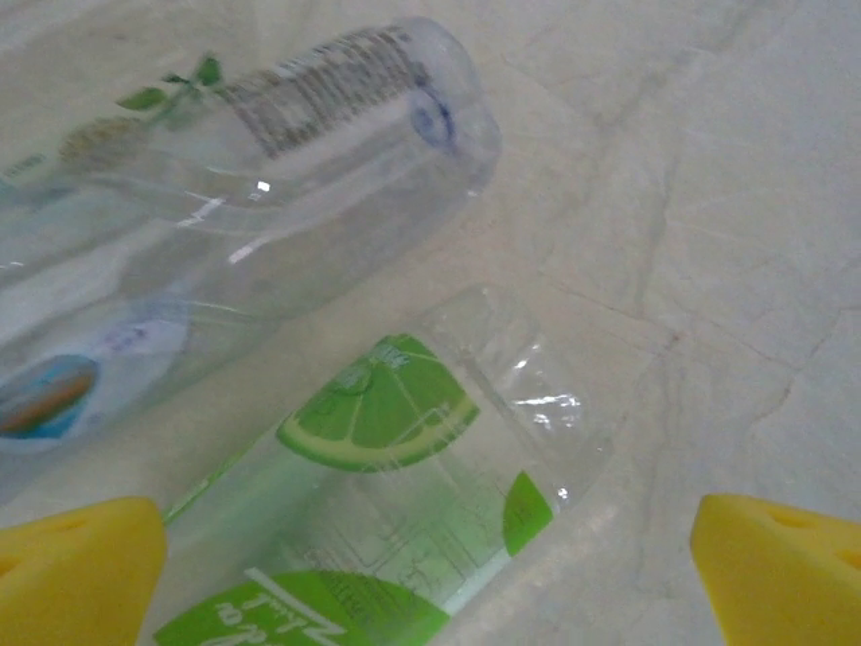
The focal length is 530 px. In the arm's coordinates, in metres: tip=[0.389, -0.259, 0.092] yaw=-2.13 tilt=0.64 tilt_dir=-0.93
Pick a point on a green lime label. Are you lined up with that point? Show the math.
Green lime label: at (392, 498)
Going straight down, the gripper lands at: (411, 511)
Offset right in the image ~ -0.004 m
Offset up in the image ~ 0.002 m
Image right, in the arm's axes = (cos(yaw), sin(yaw)) = (cos(-2.13), sin(-2.13)) = (-0.531, -0.848)
Image up, in the arm's axes = (-sin(yaw), cos(yaw)) = (0.848, -0.531)
Move = offset right * image right + offset up * image up = -0.004 * (-0.531, -0.848) + 0.002 * (0.848, -0.531) = (0.004, 0.002) m
Goal = tip + move = (0.389, -0.259) + (0.004, 0.002) = (0.393, -0.257) m
Distance to move = sqrt(0.004**2 + 0.002**2) = 0.004 m
Lined up (within 0.02 m)? 0.004 < 0.02, so yes
